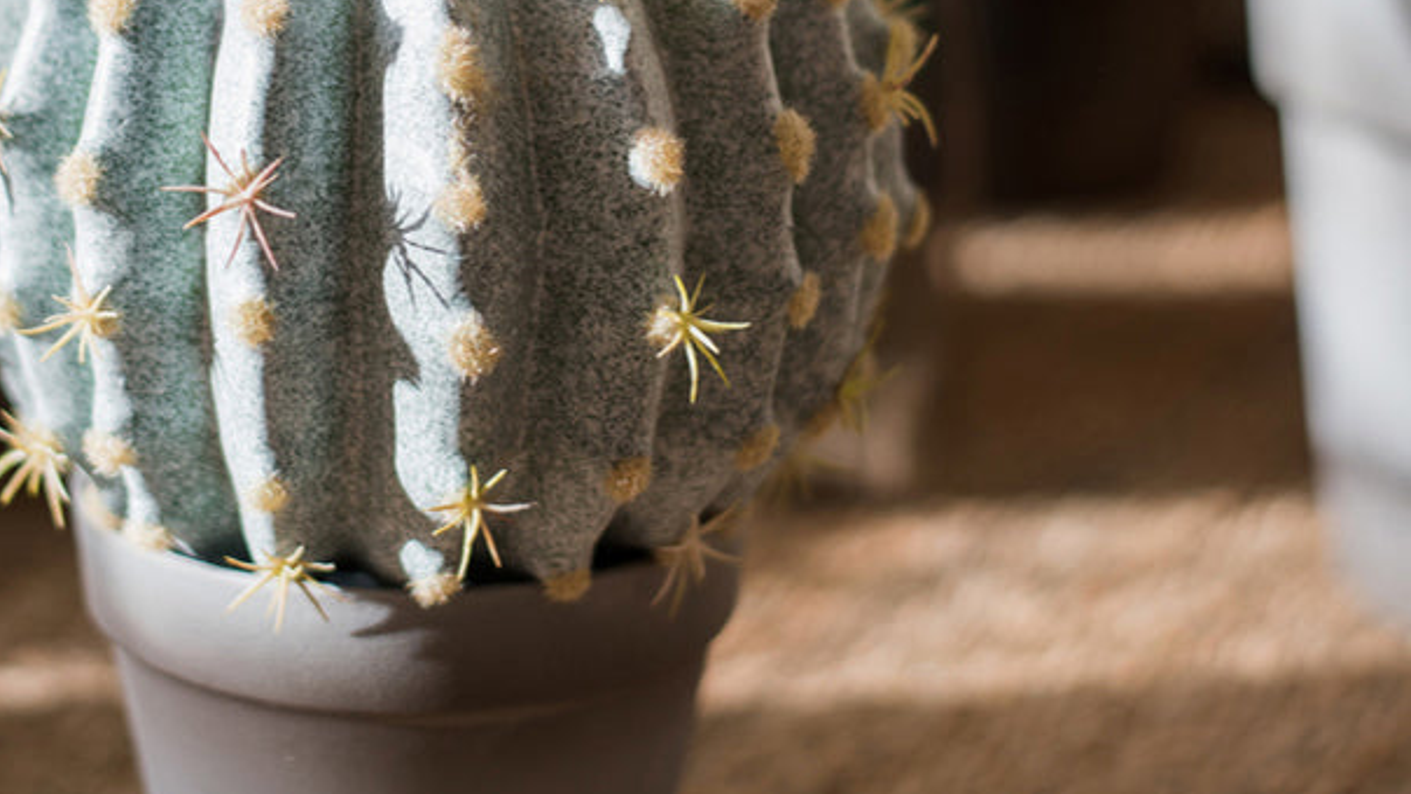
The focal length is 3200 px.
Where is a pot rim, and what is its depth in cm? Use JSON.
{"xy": [391, 636], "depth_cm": 56.1}
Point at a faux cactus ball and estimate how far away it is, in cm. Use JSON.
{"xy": [414, 162], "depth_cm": 52.6}
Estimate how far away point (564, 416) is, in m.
0.543
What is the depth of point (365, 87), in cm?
53.4
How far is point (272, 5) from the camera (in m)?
0.526
